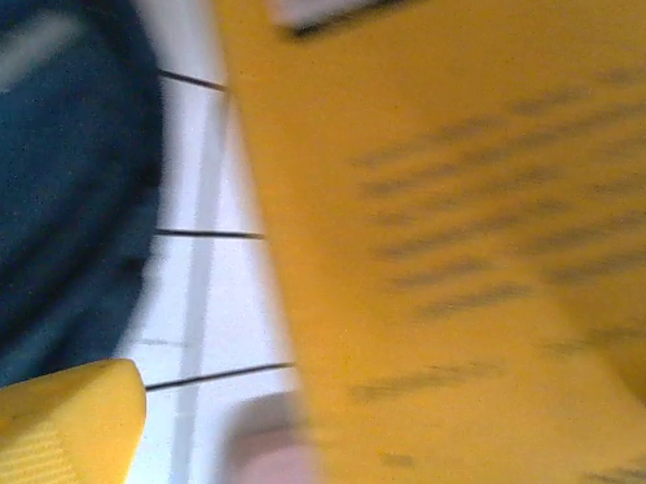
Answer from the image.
Should the operator aim the camera further right or left to frame the navy fabric at (69, 144) in the middle? Left
Where would you grab the navy fabric at (69, 144), its right or left side, to pull it in toward the middle of the image? Right
